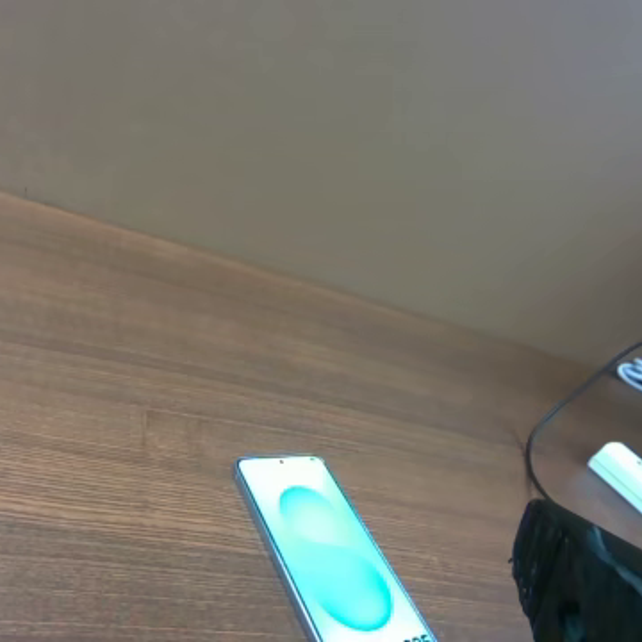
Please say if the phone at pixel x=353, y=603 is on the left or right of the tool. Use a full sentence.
Relative to the end effector, the phone at pixel x=353, y=603 falls on the right.
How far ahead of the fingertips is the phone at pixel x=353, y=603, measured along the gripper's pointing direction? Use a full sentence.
The forward offset of the phone at pixel x=353, y=603 from the gripper's fingertips along the tool axis is 0.14 meters.
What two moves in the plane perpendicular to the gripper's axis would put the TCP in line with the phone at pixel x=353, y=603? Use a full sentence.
Move the gripper 0.06 meters to the right and 0.20 meters down.
